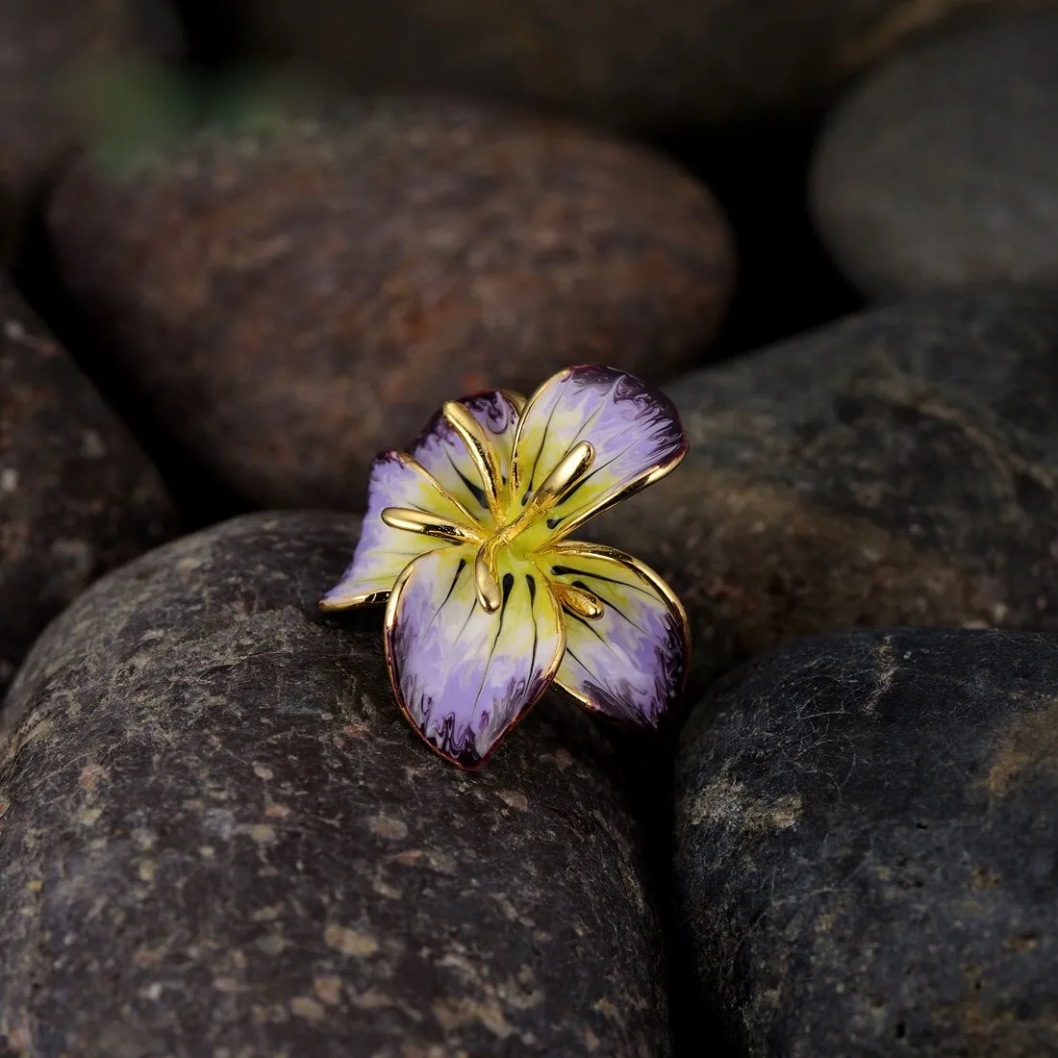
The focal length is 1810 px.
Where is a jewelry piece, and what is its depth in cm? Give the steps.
Location: (519, 560)
Edge pixels: (459, 766), (583, 366)
Apparent size = sqrt((583 - 459)**2 + (766 - 366)**2) = 419 px
Real size ~ 3.4 cm
Depth = focal length * real size / apparent size = 1810 * 3.4 / 419 = 14.7 cm
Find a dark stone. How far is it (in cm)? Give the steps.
Location: (379, 279)
Edge pixels: (88, 311), (728, 242)
Apparent size = sqrt((728 - 88)**2 + (311 - 242)**2) = 644 px
Real size ~ 7.6 cm
Depth = focal length * real size / apparent size = 1810 * 7.6 / 644 = 21.4 cm
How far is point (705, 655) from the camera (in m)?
0.176
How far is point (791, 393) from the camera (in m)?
0.190
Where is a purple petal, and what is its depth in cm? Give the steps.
Location: (471, 649)
Edge pixels: (461, 764), (473, 548)
Apparent size = sqrt((473 - 461)**2 + (764 - 548)**2) = 216 px
Real size ~ 1.7 cm
Depth = focal length * real size / apparent size = 1810 * 1.7 / 216 = 14.2 cm
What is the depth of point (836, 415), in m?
0.187
